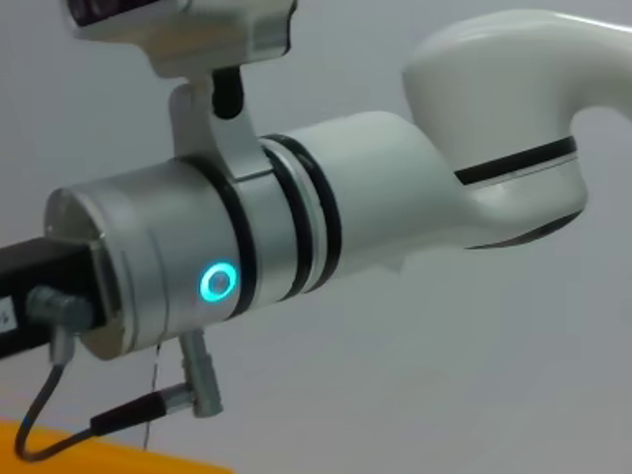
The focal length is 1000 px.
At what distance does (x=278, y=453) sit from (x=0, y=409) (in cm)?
25.7

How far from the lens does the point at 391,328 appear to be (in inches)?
32.93

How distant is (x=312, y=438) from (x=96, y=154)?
0.978ft

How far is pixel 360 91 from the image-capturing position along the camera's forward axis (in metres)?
0.863

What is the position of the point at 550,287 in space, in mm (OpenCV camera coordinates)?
(183, 40, 808)

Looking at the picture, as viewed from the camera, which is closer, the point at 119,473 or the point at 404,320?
the point at 119,473

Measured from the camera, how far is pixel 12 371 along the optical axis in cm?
69.6

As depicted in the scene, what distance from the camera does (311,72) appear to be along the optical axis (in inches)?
34.51

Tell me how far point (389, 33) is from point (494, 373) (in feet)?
0.973

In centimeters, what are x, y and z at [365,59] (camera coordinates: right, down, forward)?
(4.2, -15.3, 86.5)

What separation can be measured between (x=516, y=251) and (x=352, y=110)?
182mm

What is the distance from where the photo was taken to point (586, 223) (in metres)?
0.806

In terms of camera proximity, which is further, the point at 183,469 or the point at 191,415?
the point at 191,415

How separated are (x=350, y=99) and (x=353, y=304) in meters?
0.177

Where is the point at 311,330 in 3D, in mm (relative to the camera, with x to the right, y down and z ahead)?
(-4, 80, 855)

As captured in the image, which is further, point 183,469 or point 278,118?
point 278,118

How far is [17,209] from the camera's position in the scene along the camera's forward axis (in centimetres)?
68.2

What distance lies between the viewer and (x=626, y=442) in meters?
0.785

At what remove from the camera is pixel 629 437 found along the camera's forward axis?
784 millimetres

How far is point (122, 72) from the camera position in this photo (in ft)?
2.601

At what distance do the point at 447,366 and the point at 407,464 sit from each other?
0.281 ft
